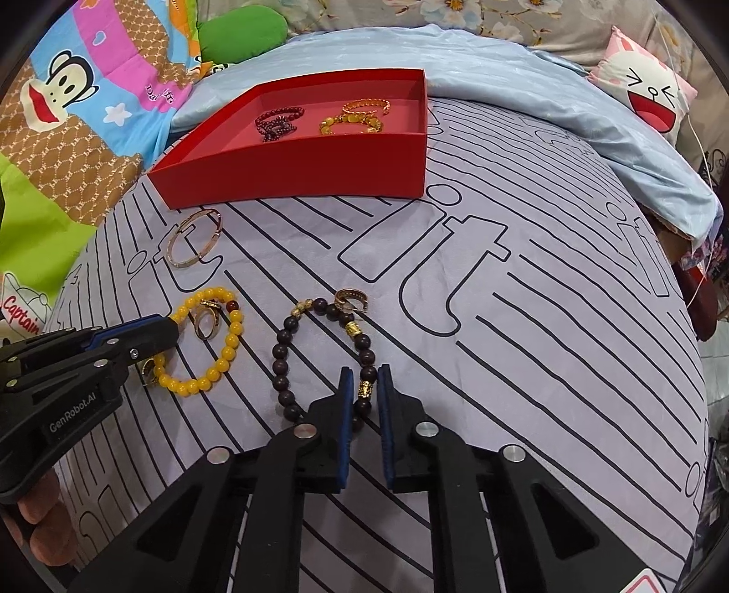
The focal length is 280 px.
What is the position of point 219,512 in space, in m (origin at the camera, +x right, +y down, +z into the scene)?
(-0.035, 0.049, 0.047)

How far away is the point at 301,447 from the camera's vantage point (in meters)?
0.070

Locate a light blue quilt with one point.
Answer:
(546,91)

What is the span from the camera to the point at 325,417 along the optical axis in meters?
0.087

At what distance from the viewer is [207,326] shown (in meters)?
0.151

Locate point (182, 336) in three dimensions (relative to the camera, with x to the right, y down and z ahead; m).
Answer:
(-0.114, 0.018, 0.148)

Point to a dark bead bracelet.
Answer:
(280, 356)

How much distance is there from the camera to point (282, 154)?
163 mm

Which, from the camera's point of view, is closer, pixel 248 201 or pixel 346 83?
pixel 248 201

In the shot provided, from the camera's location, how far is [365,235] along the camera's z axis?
17.2cm

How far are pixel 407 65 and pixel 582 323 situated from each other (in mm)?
442

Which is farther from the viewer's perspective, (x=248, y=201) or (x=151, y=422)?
(x=248, y=201)

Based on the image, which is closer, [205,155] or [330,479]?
[330,479]

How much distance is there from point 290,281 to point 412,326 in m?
0.074

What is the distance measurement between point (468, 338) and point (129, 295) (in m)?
0.249

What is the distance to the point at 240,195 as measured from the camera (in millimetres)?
199

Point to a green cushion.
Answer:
(241, 32)

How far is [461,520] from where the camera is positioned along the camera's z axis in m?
0.045

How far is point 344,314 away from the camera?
0.145 m

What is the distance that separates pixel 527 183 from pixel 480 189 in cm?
5.1
